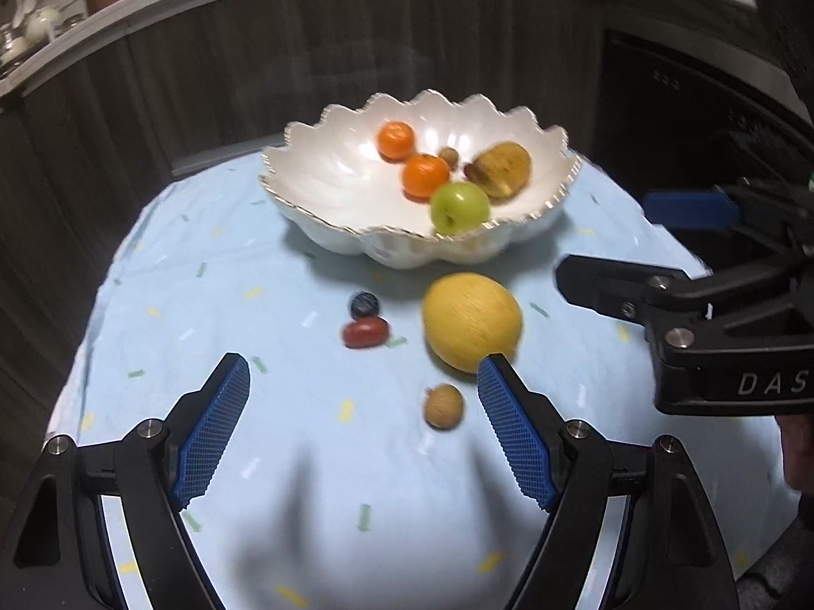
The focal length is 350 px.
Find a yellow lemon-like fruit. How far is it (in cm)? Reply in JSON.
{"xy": [470, 318], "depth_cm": 17.1}
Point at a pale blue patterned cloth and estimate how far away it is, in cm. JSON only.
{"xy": [336, 507], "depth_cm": 14.5}
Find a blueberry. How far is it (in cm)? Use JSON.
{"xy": [365, 305], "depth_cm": 23.6}
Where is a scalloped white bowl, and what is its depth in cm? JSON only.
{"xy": [330, 180], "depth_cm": 36.4}
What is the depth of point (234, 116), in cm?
63.5
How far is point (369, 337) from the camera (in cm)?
21.8
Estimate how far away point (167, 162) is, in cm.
67.3
